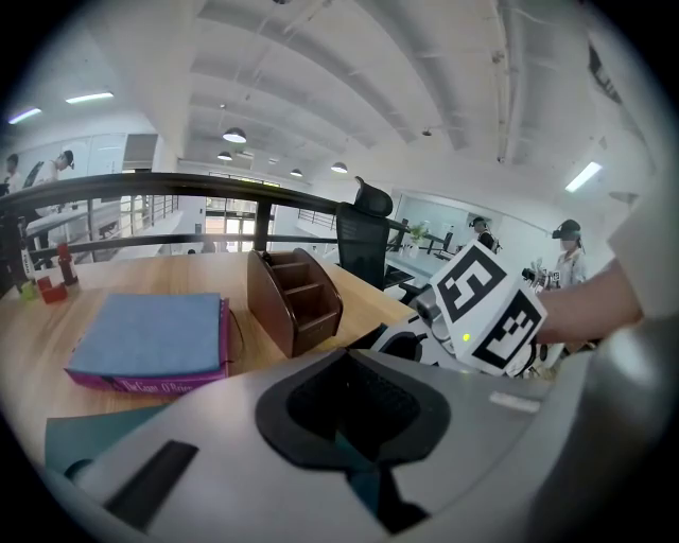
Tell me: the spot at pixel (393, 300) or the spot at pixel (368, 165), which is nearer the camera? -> the spot at pixel (393, 300)
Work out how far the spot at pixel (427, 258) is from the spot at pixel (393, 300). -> I'd say 134 cm.
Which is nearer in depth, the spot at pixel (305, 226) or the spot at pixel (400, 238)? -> The spot at pixel (400, 238) is closer.
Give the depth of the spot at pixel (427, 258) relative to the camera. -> 158 cm from the camera.
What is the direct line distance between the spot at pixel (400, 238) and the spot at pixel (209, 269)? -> Straight line: 174 cm.
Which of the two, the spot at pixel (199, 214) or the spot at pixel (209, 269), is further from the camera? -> The spot at pixel (199, 214) is the farther one.
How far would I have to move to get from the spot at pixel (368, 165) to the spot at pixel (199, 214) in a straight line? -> Estimated: 652 cm.
